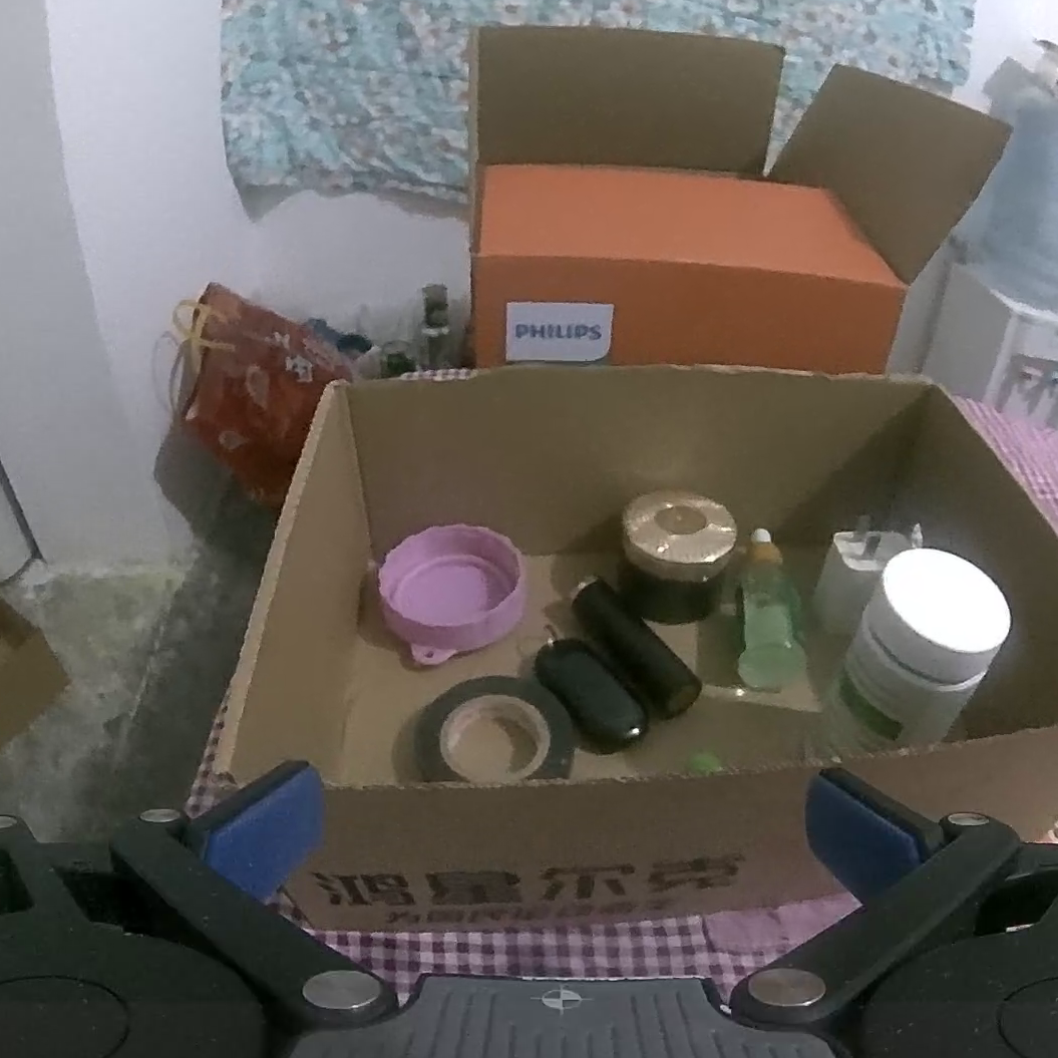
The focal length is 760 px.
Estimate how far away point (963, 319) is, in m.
1.284
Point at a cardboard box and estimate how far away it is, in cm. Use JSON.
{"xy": [522, 872], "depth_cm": 22.6}
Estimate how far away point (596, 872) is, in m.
0.231
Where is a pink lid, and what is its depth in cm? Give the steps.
Location: (451, 592)
Endpoints: (381, 615), (523, 564)
Size in pixels = √((523 − 381)² + (615 − 564)²) = 151 px
True size ≈ 7.3 cm
Depth = focal length × true size ÷ size in pixels = 760 × 7.3 ÷ 151 = 36.7 cm
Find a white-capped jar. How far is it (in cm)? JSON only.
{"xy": [919, 647], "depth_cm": 22.6}
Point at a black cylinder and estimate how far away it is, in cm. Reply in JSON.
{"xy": [638, 649], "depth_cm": 33.2}
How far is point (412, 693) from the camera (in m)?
0.334
